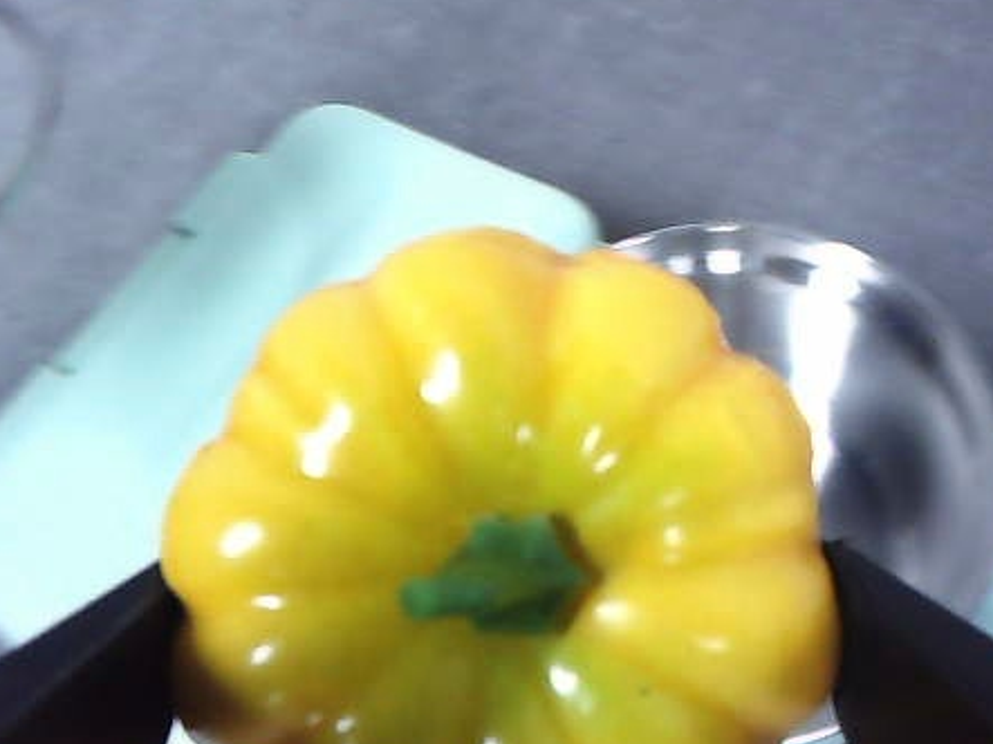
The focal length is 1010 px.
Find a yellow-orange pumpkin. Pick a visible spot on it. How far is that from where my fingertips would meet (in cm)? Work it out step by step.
Where the fingertips would meet: pixel (510, 582), depth ≈ 12.3 cm
Yellow-orange pumpkin: pixel (496, 547), depth ≈ 9.9 cm
Forward = object depth − fingertip depth = 9.9 − 12.3 = -2.4 cm
Right of the fingertips ≈ -0.2 cm
Down from the fingertips ≈ -0.9 cm
Distance = √(forward² + right² + down²) = √((-2.4)² + (-0.2)² + (-0.9)²) = 2.6 cm
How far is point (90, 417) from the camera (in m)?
0.404
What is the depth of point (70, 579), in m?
0.372
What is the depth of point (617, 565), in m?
0.101
